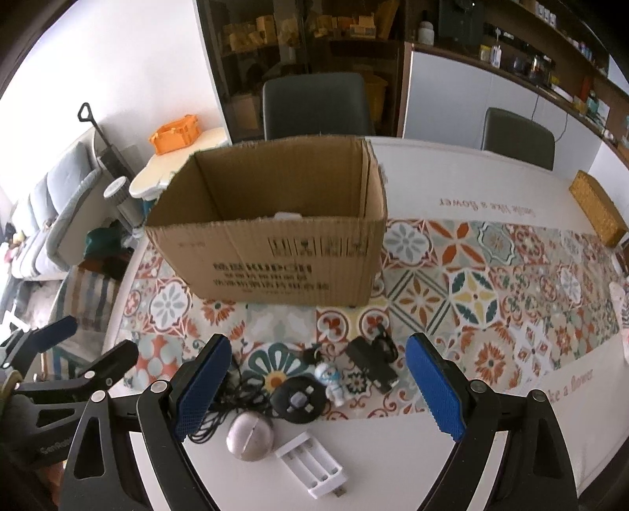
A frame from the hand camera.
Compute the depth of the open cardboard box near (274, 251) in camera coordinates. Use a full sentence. The camera sees the open cardboard box near (274, 251) at a depth of 20.9 cm.
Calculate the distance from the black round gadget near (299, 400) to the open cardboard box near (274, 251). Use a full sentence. The vector from the black round gadget near (299, 400) to the open cardboard box near (274, 251) has a length of 15.0 cm.
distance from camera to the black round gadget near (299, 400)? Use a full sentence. The range from the camera to the black round gadget near (299, 400) is 22.1 cm.
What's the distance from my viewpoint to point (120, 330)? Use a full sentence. Point (120, 330) sits 29.7 cm from the camera.
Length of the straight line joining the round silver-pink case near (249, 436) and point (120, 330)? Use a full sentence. A straight line from the round silver-pink case near (249, 436) to point (120, 330) would be 28.7 cm long.
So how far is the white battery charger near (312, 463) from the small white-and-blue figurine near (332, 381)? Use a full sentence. Measured in 3D, the distance from the white battery charger near (312, 463) to the small white-and-blue figurine near (332, 381) is 9.9 cm.
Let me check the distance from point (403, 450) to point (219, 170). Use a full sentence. The straight-line distance between point (403, 450) and point (219, 170) is 41.8 cm.
